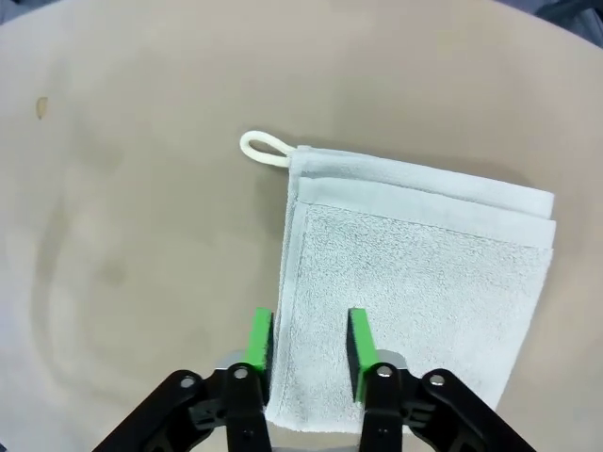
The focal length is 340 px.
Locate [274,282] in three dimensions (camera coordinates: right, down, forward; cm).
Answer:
(-1.9, 3.3, 22.0)

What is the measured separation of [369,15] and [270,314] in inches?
7.27

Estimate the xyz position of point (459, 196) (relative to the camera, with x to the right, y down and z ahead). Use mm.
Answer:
(91, -21, 185)

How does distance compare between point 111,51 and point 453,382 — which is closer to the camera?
point 453,382

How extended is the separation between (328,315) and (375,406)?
0.390 feet

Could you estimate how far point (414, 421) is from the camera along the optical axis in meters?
0.091

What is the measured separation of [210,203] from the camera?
0.703ft

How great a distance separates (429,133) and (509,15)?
11.3 cm

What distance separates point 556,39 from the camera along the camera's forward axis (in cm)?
16.9

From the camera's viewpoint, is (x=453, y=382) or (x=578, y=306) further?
(x=578, y=306)

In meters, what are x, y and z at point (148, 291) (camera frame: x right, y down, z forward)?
(-0.114, 0.044, 0.231)

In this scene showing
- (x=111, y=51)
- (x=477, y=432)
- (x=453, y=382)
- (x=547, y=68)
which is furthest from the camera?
(x=111, y=51)

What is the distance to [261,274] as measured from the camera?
22.0cm

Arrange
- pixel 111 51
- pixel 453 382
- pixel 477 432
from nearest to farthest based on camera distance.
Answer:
pixel 477 432
pixel 453 382
pixel 111 51

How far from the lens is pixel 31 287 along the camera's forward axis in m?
0.247

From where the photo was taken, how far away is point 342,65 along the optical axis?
0.624 ft

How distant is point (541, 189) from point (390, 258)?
0.120 meters

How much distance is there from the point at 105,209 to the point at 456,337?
0.854ft

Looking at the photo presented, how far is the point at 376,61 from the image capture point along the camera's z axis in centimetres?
18.8

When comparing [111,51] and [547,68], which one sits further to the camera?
[111,51]

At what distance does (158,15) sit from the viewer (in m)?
0.192

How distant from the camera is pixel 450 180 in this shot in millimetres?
185

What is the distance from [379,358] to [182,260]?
16.0cm
